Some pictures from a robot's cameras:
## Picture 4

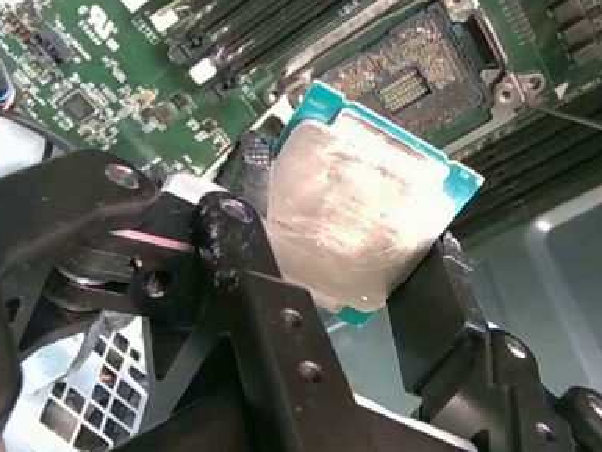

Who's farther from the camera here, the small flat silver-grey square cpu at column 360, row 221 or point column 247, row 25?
point column 247, row 25
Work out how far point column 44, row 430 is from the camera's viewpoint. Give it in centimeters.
27.7 cm
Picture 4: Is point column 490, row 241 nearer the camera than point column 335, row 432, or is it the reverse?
point column 335, row 432
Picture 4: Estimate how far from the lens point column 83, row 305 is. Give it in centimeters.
9.9 cm
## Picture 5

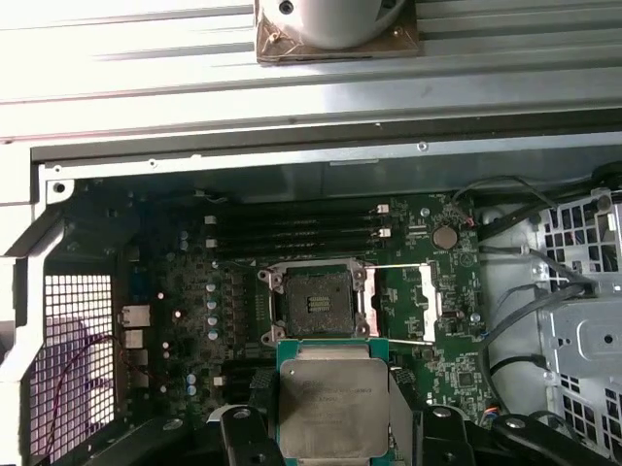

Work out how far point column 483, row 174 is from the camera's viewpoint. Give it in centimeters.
28.8 cm
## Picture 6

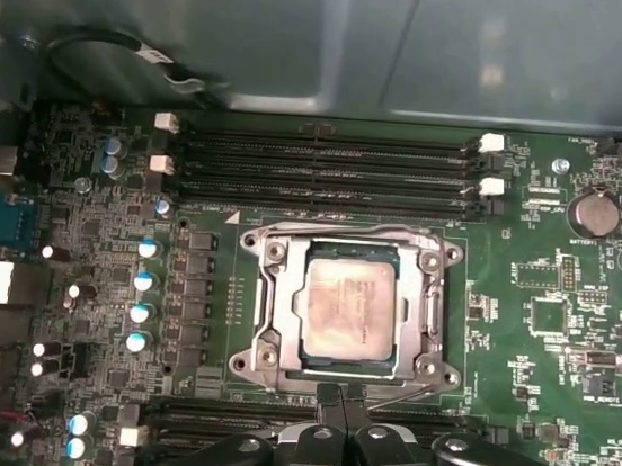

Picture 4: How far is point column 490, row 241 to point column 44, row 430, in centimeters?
22.9 cm
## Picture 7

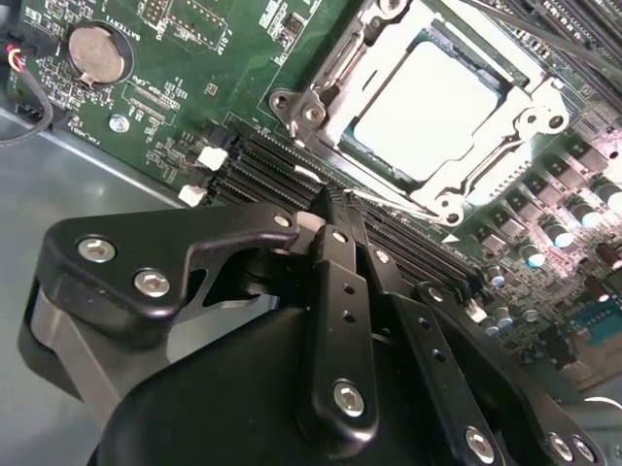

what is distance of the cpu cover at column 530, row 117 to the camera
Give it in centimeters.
14.8 cm
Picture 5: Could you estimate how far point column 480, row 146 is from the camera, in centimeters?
19.3 cm
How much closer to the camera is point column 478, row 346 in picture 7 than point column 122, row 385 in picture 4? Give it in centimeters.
23.6 cm
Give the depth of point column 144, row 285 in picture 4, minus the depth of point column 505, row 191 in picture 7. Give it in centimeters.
-6.5 cm
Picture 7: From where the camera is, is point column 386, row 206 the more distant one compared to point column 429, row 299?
yes
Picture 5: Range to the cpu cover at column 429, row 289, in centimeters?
33.3 cm
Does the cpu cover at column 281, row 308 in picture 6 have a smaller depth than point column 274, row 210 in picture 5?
yes
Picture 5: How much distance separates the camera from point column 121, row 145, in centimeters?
19.8 cm
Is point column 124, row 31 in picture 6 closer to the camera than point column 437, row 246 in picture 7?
yes
